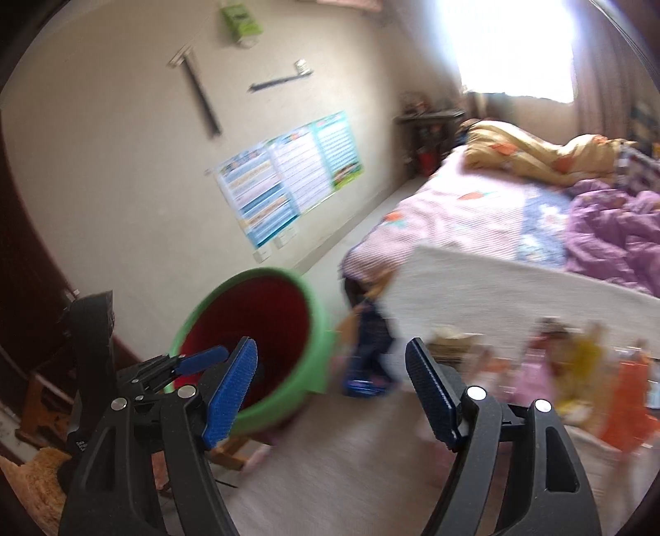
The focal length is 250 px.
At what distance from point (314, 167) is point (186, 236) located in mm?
977

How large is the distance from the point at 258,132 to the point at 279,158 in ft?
0.735

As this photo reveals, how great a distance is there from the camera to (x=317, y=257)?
1884 millimetres

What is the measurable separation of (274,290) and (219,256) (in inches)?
44.26

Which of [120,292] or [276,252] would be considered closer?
[120,292]

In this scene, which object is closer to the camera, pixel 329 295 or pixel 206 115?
pixel 206 115

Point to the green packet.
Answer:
(241, 18)

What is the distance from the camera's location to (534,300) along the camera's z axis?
24.4 centimetres

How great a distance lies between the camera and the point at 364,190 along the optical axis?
6.899ft

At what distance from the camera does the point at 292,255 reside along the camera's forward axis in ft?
5.656

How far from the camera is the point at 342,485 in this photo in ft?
0.580

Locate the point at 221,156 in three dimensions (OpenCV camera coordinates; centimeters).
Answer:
(-59.1, -66.5, 118.8)

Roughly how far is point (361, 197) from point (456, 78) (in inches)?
64.23

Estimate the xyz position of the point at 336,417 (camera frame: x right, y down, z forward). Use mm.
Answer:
(7, 146, 237)

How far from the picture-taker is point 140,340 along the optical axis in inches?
42.56

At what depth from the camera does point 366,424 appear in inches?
8.69

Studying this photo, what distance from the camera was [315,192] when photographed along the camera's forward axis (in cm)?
173.0

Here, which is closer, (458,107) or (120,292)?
(120,292)
